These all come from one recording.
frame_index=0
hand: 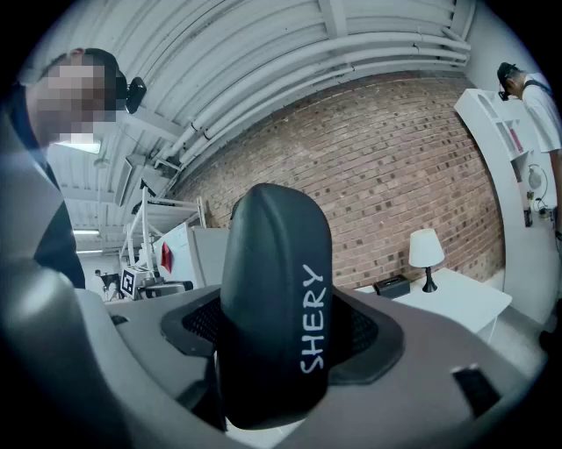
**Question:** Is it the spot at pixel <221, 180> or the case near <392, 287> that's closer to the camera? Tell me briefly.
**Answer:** That's the case near <392, 287>.

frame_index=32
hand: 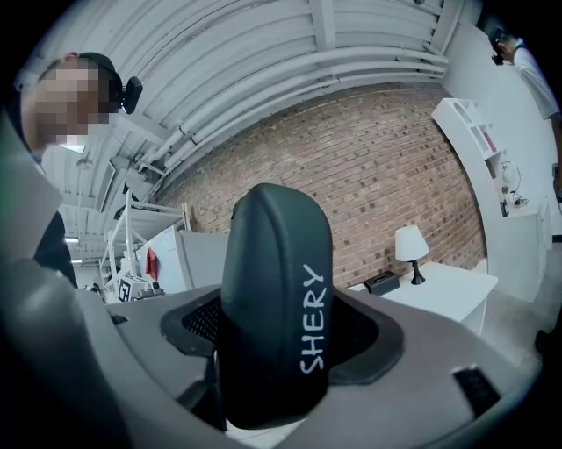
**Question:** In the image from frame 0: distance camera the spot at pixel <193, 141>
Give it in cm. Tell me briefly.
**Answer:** Roughly 126 cm from the viewpoint.

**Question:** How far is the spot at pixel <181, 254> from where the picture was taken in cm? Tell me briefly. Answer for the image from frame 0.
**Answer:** It's roughly 60 cm from the lens.

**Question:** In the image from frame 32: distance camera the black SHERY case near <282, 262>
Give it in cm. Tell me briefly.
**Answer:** 7 cm.

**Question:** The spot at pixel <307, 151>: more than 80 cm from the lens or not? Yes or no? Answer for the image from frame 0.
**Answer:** Yes

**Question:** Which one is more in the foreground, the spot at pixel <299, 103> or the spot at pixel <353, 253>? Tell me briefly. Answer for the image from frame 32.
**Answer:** It looks like the spot at pixel <353, 253> is nearer.

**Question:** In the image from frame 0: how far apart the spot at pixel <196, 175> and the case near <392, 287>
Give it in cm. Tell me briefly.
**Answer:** roughly 233 cm

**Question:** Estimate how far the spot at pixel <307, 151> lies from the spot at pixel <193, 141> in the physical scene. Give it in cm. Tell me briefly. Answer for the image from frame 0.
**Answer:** Estimated: 133 cm.

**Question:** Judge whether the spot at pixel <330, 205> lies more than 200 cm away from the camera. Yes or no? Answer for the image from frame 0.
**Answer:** No

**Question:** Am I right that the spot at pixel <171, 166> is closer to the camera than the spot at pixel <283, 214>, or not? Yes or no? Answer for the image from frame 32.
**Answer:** No

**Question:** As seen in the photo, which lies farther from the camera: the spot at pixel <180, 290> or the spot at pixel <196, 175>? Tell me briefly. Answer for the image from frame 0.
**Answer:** The spot at pixel <196, 175>.

